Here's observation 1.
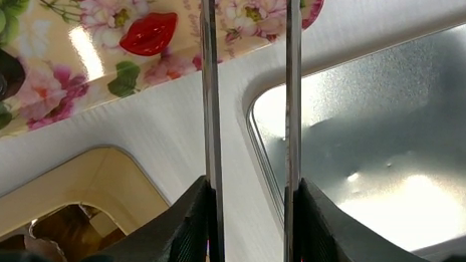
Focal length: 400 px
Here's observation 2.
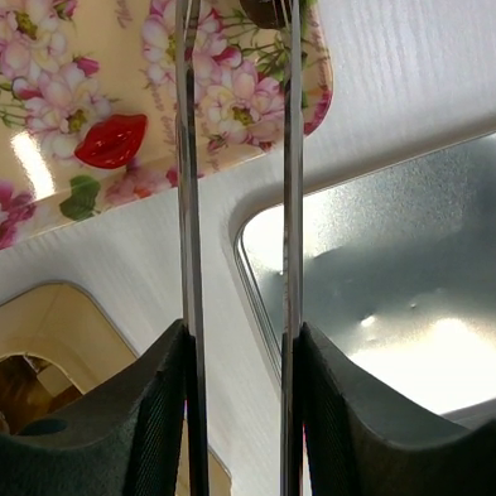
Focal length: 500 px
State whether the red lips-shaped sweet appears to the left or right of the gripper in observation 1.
left
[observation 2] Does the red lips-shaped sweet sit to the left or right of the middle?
left
